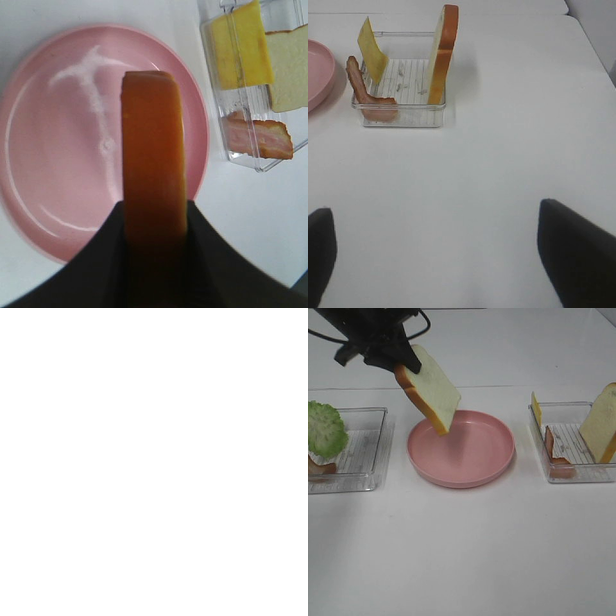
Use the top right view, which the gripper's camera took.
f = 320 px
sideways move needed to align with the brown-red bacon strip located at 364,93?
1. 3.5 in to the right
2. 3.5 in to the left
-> 2
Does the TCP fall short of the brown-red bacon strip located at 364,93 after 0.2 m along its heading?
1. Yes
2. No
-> 1
